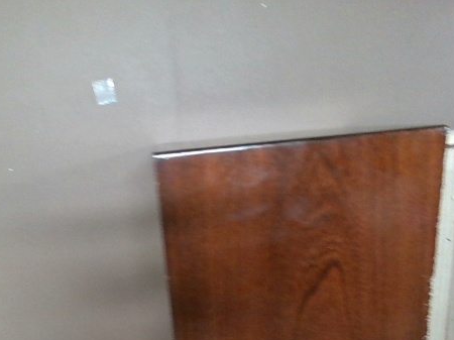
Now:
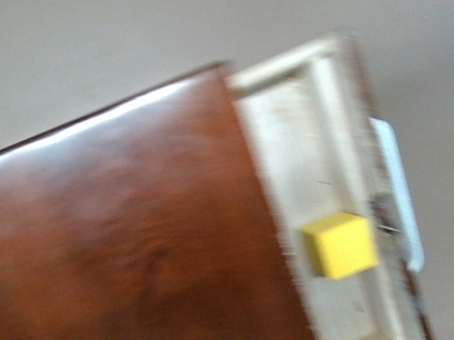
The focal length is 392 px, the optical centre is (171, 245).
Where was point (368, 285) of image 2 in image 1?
[451, 334]
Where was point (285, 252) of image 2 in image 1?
[430, 292]
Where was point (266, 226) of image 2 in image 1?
[424, 267]
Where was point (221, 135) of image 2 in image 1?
[420, 184]
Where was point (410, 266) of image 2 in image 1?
out of view
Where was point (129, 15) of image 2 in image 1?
[318, 37]
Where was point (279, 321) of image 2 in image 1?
out of view
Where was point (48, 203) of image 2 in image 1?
[264, 198]
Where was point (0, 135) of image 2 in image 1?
[169, 109]
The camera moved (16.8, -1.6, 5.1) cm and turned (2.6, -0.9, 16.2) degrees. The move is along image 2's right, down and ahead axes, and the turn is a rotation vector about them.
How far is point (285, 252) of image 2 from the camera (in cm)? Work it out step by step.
In image 1: (430, 292)
Lens distortion: small
Corrected for the turn = (430, 292) rotated by (-2.6, 0.9, -16.2) degrees = (445, 234)
Disparity in x = 445 − 285 = 160 px
Pixels from centre = 445 − 171 = 274 px
Depth = (focal length × move right − pixels from centre × move ahead) / disparity = (392 × 16.8 − 274 × 5.1) / 160 = (6585.6 − 1397.4) / 160 = 5188.2 / 160 = 32.4 cm
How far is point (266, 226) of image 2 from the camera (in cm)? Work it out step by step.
In image 1: (424, 267)
Lens distortion: small
Corrected for the turn = (424, 267) rotated by (-2.6, 0.9, -16.2) degrees = (431, 212)
Disparity in x = 431 − 266 = 165 px
Pixels from centre = 431 − 171 = 260 px
Depth = (focal length × move right − pixels from centre × move ahead) / disparity = (392 × 16.8 − 260 × 5.1) / 165 = (6585.6 − 1326) / 165 = 5259.6 / 165 = 31.9 cm
